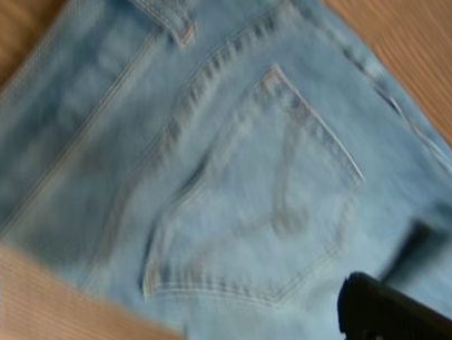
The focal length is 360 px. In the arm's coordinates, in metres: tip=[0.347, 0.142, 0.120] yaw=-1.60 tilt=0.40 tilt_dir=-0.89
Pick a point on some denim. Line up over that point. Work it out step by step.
Denim: pixel (204, 157)
Spot straight below the gripper: (106, 177)
Offset right in the picture ≈ 0.061 m
Offset up in the picture ≈ 0.008 m
Picture right, in the arm's axes = (cos(yaw), sin(yaw)) = (cos(-1.60), sin(-1.60)) = (-0.029, -1.000)
Picture up, in the arm's axes = (-sin(yaw), cos(yaw)) = (1.000, -0.029)
Move = offset right × picture right + offset up × picture up = 0.061 × (-0.029, -1.000) + 0.008 × (1.000, -0.029) = (0.006, -0.061) m
Goal = tip + move = (0.347, 0.142) + (0.006, -0.061) = (0.353, 0.081) m
Distance to move = √(0.006² + (-0.061)²) = 0.061 m
Lined up already (within 0.02 m)? 0.061 ≥ 0.02, so no
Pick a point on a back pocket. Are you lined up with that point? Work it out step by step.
Back pocket: pixel (253, 226)
Spot straight below the gripper: (106, 177)
Offset right in the picture ≈ 0.101 m
Offset up in the picture ≈ -0.044 m
Picture right, in the arm's axes = (cos(yaw), sin(yaw)) = (cos(-1.60), sin(-1.60)) = (-0.029, -1.000)
Picture up, in the arm's axes = (-sin(yaw), cos(yaw)) = (1.000, -0.029)
Move = offset right × picture right + offset up × picture up = 0.101 × (-0.029, -1.000) + (-0.044) × (1.000, -0.029) = (-0.047, -0.100) m
Goal = tip + move = (0.347, 0.142) + (-0.047, -0.100) = (0.300, 0.042) m
Distance to move = √((-0.047)² + (-0.100)²) = 0.110 m
Lined up (within 0.02 m)? 0.110 ≥ 0.02, so no
